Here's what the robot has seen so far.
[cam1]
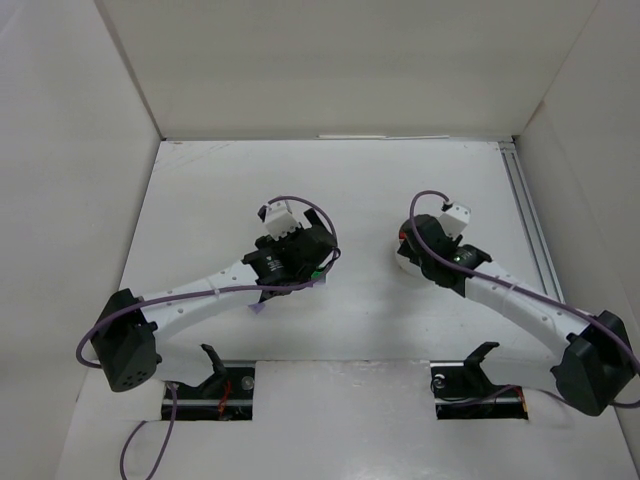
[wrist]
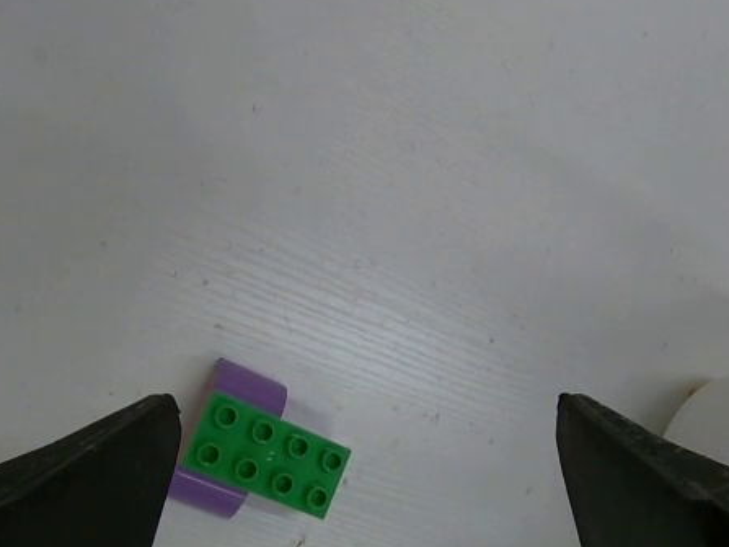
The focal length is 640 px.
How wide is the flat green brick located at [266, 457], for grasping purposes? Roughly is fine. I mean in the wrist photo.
The flat green brick located at [266, 457] is approximately 0.03 metres in width.
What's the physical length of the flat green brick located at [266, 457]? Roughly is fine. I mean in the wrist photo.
In the real world, the longest dimension of the flat green brick located at [266, 457] is about 0.06 metres.
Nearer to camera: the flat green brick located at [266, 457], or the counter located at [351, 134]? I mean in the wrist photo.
Weighing the flat green brick located at [266, 457] against the counter located at [351, 134] for camera distance, the nearer is the flat green brick.
